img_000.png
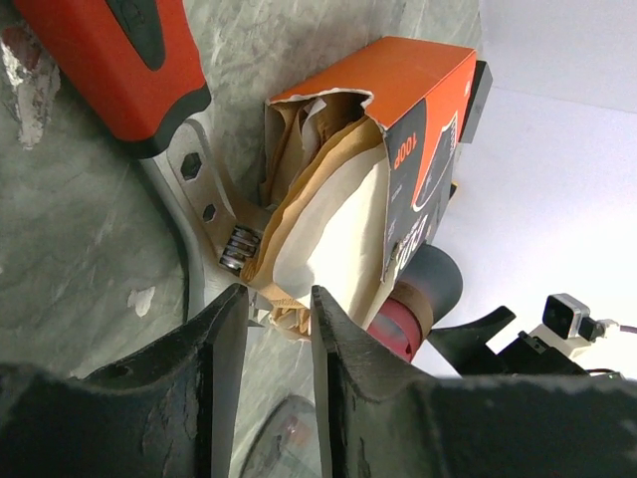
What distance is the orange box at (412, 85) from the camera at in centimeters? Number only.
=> 18.0
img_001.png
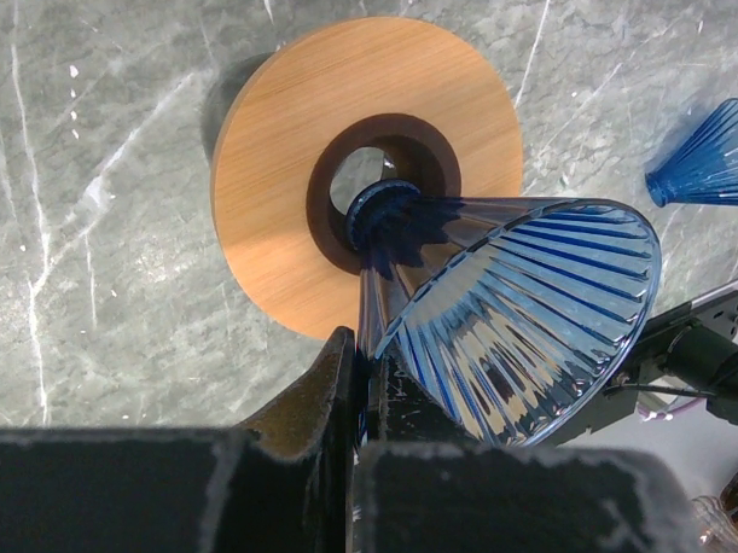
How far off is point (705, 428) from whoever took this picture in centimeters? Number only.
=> 69.3
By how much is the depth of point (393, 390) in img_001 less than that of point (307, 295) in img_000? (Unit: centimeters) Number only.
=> 6.5
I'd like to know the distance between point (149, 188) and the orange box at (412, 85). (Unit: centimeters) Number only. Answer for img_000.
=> 11.5
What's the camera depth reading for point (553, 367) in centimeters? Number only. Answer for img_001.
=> 16.3
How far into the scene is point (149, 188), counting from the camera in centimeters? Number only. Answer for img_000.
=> 12.8
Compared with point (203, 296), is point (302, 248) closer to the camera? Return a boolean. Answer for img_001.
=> true
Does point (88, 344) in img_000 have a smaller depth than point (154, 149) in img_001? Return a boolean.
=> true
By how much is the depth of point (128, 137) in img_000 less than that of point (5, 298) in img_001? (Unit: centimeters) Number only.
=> 18.6
